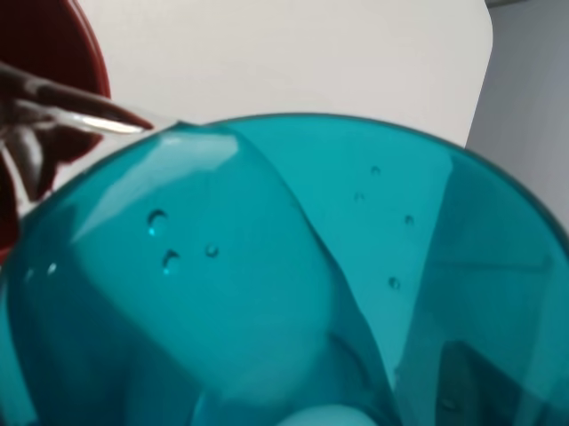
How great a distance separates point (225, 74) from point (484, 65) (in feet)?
1.056

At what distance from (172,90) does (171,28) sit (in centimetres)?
2.8

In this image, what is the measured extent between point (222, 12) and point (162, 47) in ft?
0.148

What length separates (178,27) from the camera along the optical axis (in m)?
0.261

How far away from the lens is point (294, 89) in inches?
12.76

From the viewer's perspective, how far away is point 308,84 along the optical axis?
1.093 ft

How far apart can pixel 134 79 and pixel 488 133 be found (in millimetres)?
484

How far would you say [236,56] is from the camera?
11.37 inches

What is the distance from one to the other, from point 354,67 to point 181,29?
5.59 inches

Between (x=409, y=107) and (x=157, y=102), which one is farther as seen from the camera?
(x=409, y=107)

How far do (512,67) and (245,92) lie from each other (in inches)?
17.37

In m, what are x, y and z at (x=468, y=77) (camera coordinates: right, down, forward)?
(0.164, -0.123, 0.491)

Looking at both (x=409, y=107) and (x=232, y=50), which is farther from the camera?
(x=409, y=107)

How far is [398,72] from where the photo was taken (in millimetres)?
406

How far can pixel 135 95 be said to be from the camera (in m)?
0.245

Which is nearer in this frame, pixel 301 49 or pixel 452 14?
pixel 301 49

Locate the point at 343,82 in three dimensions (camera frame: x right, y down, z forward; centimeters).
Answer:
(3.8, -8.7, 35.9)

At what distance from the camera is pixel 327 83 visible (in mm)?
347

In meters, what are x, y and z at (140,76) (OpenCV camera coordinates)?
(-0.066, -0.062, 0.246)

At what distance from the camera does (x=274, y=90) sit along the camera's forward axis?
311 mm

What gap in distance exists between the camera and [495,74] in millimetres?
633
